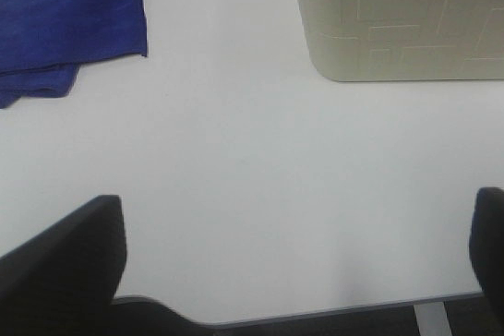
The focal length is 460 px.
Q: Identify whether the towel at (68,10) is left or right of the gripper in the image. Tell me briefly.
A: The side of the gripper that the towel at (68,10) is on is the left.
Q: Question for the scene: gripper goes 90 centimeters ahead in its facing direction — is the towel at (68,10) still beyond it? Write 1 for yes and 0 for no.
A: 0
